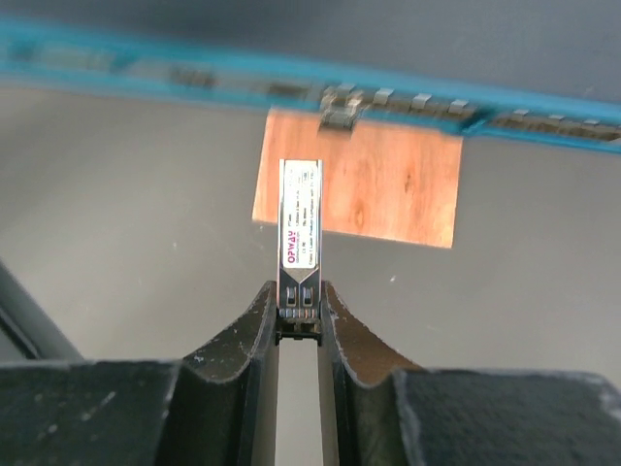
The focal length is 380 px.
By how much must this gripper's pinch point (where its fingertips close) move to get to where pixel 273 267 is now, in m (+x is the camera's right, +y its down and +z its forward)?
(-0.036, 0.014, 0.263)

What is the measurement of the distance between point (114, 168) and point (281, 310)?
14.25 inches

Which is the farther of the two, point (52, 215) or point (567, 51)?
point (52, 215)

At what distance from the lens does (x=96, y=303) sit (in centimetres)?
39.3

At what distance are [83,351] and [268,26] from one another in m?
0.395

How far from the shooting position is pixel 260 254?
1.350 feet

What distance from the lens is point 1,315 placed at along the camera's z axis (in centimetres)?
38.4

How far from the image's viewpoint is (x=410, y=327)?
0.421 m

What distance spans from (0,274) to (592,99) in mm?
497

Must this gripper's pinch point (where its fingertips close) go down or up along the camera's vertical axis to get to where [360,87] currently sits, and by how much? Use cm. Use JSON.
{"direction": "up", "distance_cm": 6.9}

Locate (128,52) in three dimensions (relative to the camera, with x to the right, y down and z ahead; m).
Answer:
(-0.056, -0.057, 0.117)

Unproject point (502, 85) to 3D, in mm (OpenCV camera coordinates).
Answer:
(63, -49, 123)

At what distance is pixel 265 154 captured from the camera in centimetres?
41.3

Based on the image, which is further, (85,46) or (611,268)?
(611,268)

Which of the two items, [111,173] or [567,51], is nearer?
[567,51]

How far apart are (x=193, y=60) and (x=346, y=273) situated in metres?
0.324

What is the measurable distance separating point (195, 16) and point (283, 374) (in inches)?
14.21

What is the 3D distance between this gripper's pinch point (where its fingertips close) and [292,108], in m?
0.076

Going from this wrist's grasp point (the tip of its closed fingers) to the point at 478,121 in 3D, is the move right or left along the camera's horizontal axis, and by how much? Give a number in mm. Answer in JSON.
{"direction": "right", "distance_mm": 68}

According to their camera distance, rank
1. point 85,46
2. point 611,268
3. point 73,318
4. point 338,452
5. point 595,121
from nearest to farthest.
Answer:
point 338,452, point 85,46, point 595,121, point 73,318, point 611,268

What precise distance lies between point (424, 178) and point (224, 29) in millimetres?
343

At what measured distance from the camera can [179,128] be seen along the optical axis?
41.2cm

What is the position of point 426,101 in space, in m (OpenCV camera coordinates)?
(0.043, -0.050, 0.140)

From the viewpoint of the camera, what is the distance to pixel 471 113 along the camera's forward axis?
14.4 centimetres

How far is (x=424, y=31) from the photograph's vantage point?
0.400 feet

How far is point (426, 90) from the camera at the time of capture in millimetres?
123

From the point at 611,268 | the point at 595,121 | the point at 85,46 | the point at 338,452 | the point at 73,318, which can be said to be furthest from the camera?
the point at 611,268
